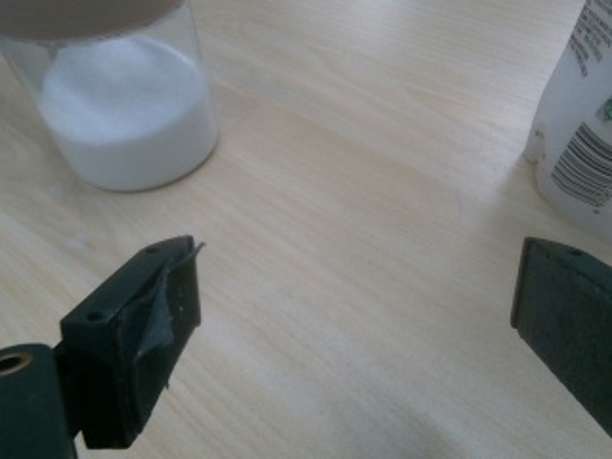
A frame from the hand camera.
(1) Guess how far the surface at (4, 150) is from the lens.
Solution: 23.5cm
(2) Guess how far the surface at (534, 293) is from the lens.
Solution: 8.7cm
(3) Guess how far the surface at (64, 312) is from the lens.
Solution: 16.4cm
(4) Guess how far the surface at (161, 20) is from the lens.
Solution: 15.9cm
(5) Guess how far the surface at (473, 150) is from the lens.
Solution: 22.0cm
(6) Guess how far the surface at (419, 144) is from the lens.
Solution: 22.4cm
